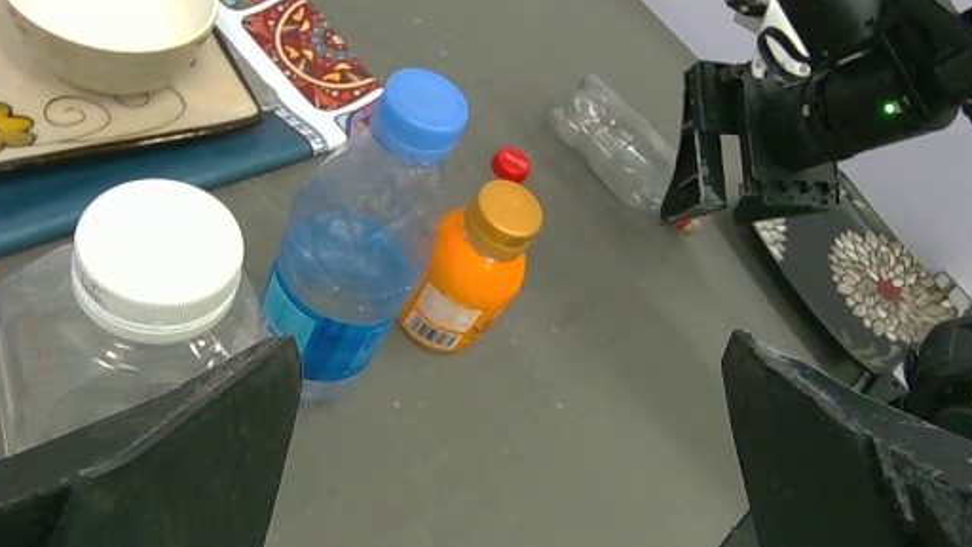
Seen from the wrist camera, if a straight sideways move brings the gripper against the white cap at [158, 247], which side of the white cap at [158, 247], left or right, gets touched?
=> right
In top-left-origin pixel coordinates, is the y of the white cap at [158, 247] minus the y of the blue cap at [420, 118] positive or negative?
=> positive
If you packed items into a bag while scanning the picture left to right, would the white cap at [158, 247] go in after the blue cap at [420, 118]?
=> no
